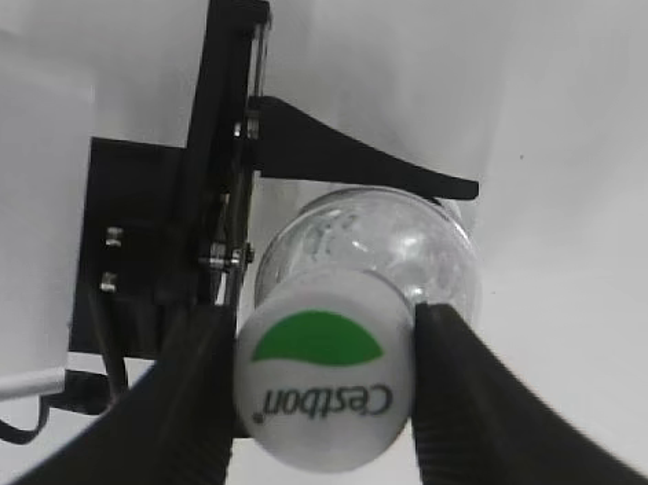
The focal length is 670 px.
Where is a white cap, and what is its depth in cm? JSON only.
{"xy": [325, 379], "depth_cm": 10.4}
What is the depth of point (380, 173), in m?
0.194
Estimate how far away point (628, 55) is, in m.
0.257
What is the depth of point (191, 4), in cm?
27.7
